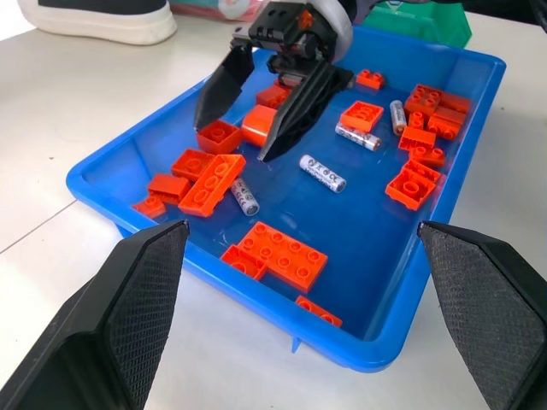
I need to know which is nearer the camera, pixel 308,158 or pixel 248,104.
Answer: pixel 308,158
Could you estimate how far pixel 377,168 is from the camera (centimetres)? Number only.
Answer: 30.1
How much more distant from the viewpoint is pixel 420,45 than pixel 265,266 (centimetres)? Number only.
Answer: 12.7
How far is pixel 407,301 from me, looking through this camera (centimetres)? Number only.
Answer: 15.7
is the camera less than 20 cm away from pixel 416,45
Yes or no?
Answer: no
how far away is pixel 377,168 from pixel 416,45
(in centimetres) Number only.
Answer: 16.0
